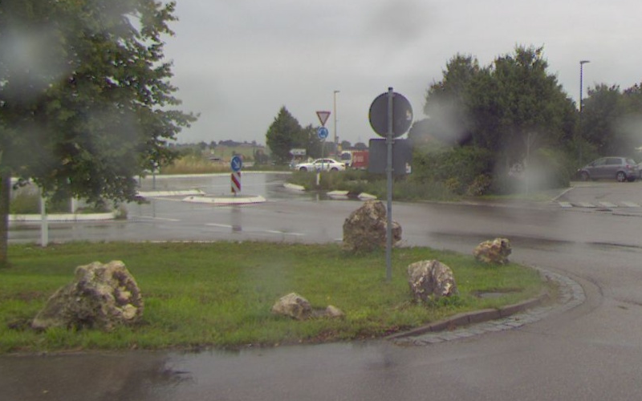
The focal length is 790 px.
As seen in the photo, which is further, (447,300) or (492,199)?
(492,199)

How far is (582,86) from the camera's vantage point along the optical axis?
58846mm

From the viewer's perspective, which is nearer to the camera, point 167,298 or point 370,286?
point 167,298

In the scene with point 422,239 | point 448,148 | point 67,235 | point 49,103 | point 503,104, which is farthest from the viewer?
point 448,148

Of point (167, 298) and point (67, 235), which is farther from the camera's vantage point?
point (67, 235)

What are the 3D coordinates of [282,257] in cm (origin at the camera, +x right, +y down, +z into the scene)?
(-61, 93, 1361)

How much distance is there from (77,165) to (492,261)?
6.00 metres

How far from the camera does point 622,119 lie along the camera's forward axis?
56.9 metres

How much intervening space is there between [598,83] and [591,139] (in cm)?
422

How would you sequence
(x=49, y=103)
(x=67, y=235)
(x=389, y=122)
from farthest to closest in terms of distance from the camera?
(x=67, y=235) → (x=49, y=103) → (x=389, y=122)

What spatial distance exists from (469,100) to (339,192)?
23.9 ft

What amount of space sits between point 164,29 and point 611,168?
42462 millimetres

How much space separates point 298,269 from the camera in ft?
38.7

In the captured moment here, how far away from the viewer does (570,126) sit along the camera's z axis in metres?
54.6

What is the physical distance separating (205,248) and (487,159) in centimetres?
2486

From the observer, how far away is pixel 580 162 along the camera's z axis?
5069cm

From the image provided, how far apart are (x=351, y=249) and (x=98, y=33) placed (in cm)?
542

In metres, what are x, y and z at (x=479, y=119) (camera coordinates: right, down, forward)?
(7.05, -3.47, 34.40)

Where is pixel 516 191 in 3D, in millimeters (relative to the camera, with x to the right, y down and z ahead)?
(8271, -376, 32612)

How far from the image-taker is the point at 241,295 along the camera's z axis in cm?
861

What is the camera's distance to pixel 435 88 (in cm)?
4014

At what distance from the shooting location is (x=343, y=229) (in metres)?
14.3

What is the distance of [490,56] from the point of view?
3591cm
